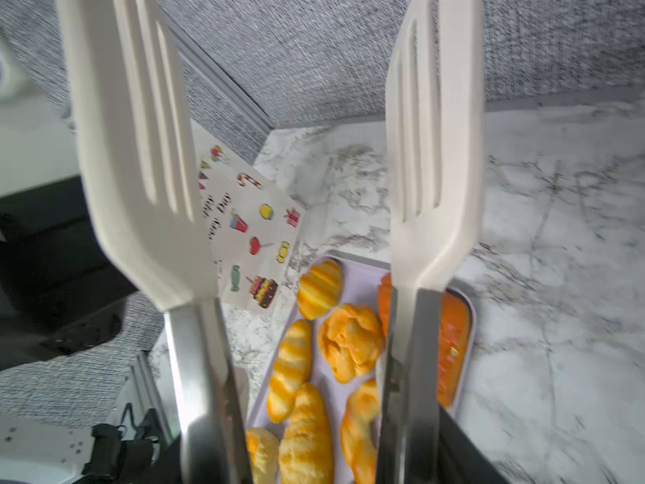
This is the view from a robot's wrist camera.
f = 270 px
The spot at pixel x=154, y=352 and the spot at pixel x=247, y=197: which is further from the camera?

spot at pixel x=154, y=352

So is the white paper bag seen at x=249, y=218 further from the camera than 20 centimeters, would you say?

Yes

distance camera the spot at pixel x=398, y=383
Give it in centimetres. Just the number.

6.5

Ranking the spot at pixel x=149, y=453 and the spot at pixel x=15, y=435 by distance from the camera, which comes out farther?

spot at pixel x=149, y=453

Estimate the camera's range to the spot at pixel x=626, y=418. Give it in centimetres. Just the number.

21.2

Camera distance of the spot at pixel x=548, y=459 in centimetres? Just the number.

22.9

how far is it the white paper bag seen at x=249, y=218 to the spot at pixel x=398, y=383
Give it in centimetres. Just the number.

42.6

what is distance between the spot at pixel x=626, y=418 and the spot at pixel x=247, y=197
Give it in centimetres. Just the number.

47.7

